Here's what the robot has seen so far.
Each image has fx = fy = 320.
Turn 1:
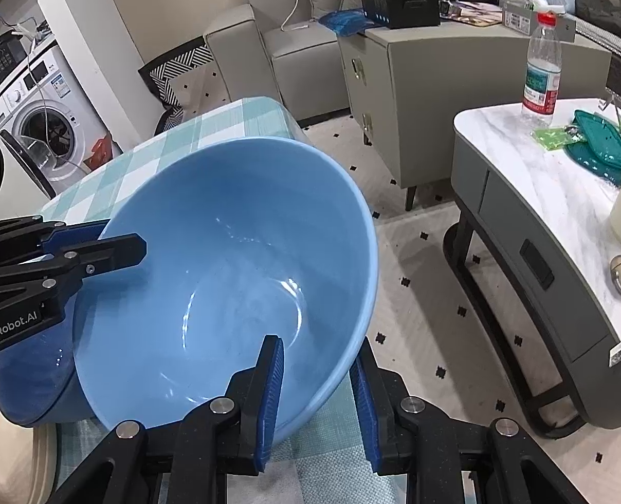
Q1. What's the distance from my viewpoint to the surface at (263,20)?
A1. 125.9 centimeters.

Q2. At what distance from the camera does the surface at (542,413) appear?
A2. 44.0 centimeters.

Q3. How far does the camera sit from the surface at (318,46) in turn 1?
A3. 93.2 centimeters.

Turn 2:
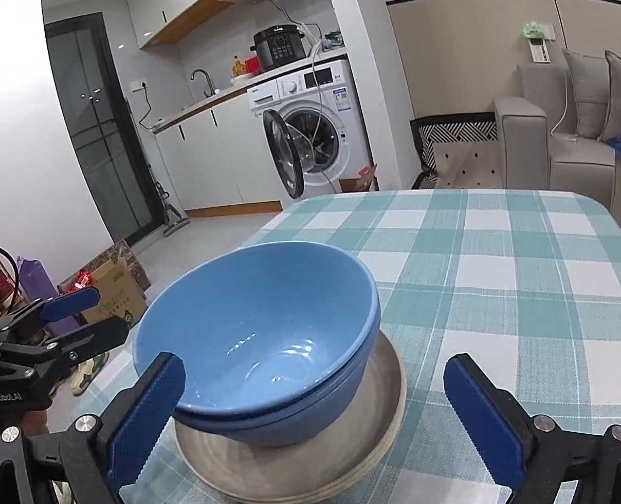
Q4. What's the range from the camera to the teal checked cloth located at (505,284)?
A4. 31.1 centimeters.

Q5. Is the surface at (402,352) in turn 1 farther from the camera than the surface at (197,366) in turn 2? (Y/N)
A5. Y.

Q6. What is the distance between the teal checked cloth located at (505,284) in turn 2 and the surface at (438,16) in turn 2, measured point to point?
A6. 179.1 centimeters.

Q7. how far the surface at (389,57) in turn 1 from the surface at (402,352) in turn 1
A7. 58.1 centimeters.

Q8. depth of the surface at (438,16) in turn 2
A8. 131.6 centimeters.

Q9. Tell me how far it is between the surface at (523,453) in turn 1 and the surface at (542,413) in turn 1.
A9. 63.0 centimeters.

